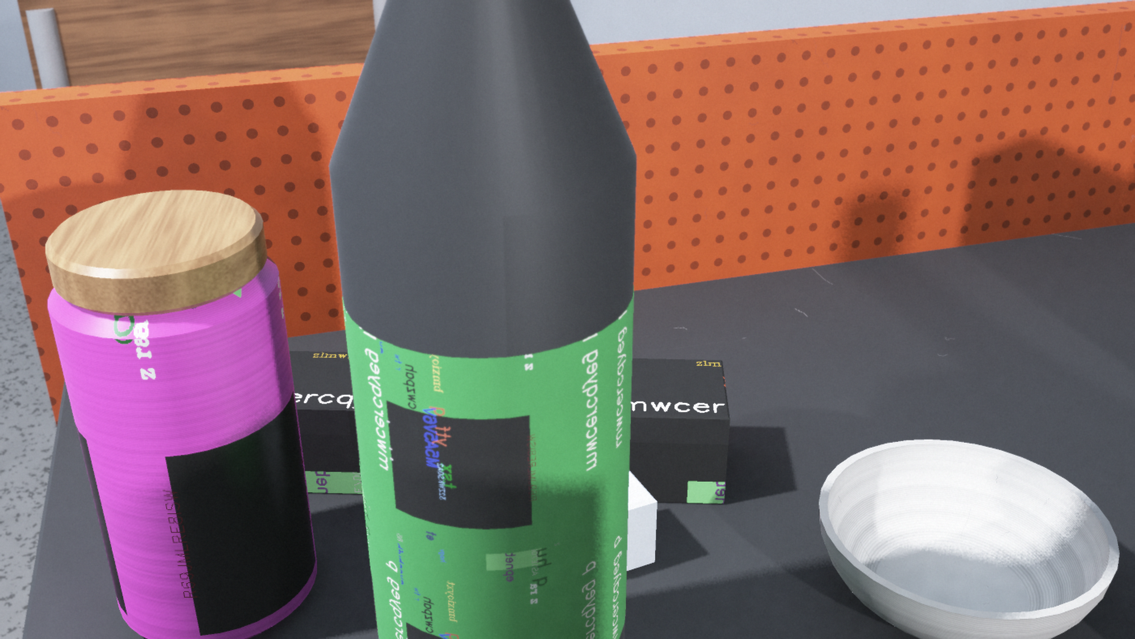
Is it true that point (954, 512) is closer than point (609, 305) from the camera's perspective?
No

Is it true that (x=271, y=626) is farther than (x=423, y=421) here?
Yes

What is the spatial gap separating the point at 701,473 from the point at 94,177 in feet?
0.989

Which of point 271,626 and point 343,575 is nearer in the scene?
point 271,626

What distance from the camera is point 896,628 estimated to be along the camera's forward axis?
1.350 ft

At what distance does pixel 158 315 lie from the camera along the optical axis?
0.343 meters

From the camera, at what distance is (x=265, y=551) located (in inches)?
15.42

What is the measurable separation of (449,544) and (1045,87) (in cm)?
49.5

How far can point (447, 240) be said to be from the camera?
264mm

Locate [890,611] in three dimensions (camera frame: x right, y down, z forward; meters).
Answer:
(0.105, 0.094, 0.384)

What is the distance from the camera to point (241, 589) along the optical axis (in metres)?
0.391

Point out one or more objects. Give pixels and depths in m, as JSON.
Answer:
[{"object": "jar", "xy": [185, 410], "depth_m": 0.354}]

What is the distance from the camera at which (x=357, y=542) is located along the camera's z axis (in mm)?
454

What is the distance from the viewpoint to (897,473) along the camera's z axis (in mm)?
452

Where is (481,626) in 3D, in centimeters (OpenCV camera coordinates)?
(-2.3, 8.2, 31.7)

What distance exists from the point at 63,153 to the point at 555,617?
0.338 metres

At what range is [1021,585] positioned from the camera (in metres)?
0.425
